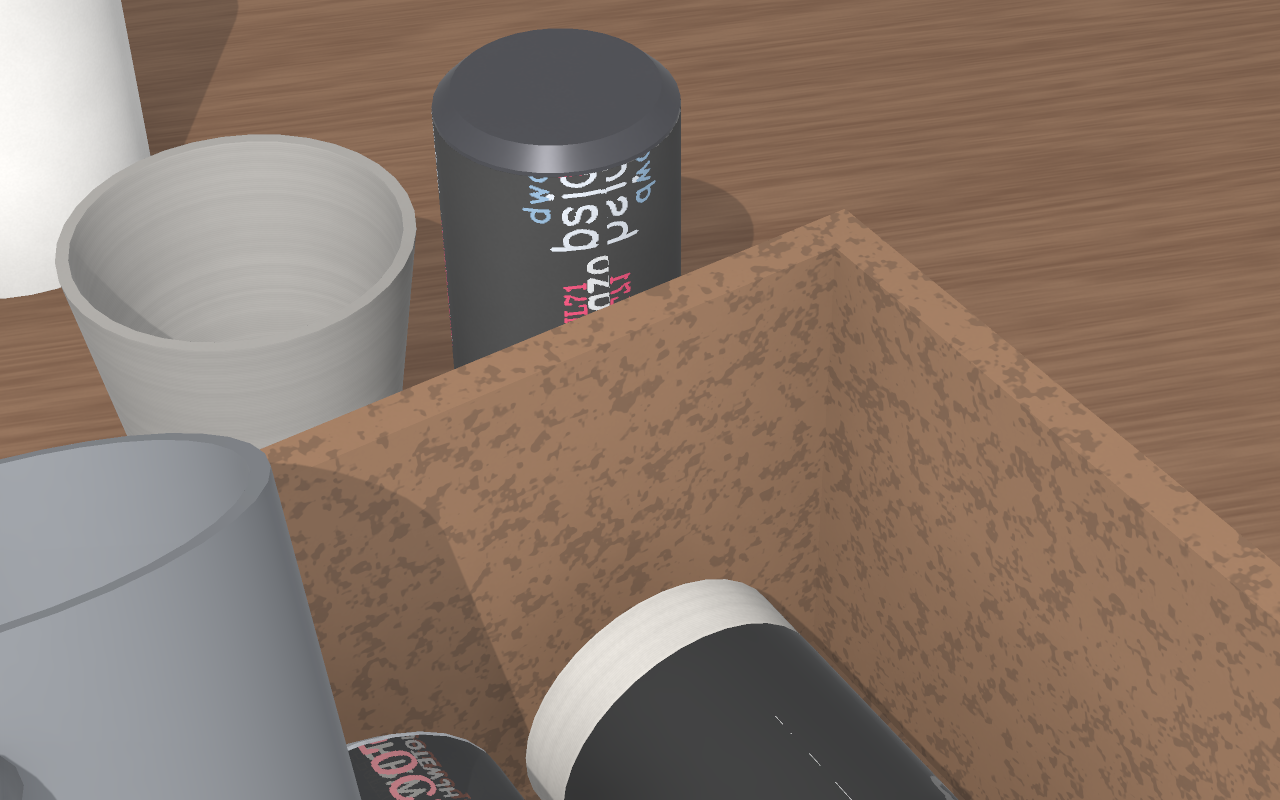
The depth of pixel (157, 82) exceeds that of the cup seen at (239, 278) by 15.4 cm.
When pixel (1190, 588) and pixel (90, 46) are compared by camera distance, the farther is pixel (90, 46).
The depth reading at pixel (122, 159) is 63.7 cm.
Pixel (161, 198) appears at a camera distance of 54.5 cm.
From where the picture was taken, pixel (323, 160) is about 54.5 cm away.
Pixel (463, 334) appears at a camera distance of 49.9 cm.
